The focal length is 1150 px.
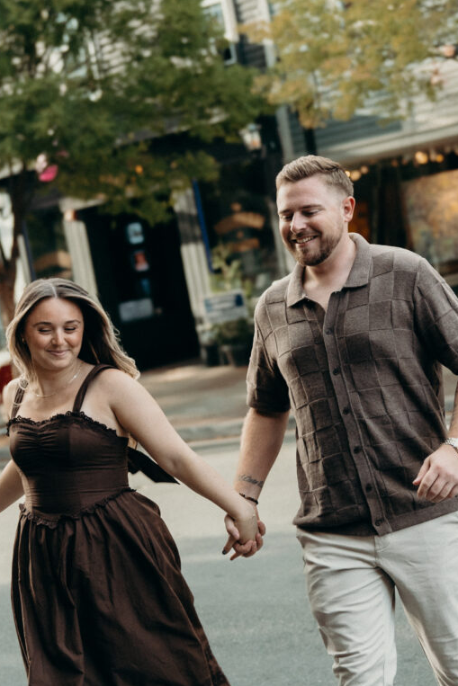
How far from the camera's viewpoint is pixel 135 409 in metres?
3.53

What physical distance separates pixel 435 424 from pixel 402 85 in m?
12.5

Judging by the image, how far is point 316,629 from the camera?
5.69m

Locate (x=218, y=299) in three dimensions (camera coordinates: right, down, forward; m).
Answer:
(-0.18, -0.73, 19.50)

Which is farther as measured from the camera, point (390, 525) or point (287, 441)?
point (287, 441)

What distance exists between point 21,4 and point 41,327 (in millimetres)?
12734

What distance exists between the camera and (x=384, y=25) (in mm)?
14268

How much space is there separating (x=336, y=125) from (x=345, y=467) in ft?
51.7

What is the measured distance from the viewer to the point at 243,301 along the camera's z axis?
1949 cm

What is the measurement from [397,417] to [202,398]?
12.4 m

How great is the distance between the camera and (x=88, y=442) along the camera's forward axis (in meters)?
3.49

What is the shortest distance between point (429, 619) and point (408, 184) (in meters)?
16.5

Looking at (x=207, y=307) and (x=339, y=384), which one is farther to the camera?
(x=207, y=307)

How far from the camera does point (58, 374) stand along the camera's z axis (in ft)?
11.9

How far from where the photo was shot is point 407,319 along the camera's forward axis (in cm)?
338

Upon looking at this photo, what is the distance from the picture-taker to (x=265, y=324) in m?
3.66

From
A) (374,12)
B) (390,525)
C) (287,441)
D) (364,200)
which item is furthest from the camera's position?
(364,200)

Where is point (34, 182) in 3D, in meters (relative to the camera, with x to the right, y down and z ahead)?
(-2.90, -2.39, 17.20)

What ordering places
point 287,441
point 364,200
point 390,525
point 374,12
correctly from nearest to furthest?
1. point 390,525
2. point 287,441
3. point 374,12
4. point 364,200

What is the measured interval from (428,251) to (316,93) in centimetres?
404

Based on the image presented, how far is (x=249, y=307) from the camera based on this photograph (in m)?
19.5

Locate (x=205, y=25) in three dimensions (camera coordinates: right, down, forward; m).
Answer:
(-0.35, -4.71, 17.13)

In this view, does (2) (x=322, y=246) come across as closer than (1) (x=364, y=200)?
Yes
